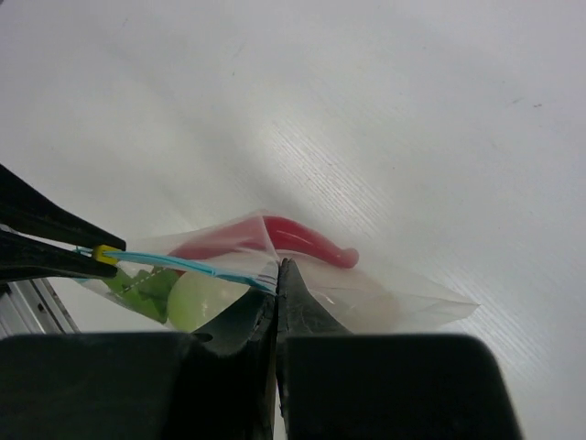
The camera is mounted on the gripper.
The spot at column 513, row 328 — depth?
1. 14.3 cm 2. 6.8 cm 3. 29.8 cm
3
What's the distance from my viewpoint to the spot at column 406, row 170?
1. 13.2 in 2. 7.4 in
1
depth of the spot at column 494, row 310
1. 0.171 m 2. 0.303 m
2
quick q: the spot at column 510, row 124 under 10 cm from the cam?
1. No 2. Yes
1
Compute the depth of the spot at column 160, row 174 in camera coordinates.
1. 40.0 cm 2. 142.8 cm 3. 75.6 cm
1
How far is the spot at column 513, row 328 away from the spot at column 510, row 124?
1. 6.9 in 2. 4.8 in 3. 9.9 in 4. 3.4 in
1
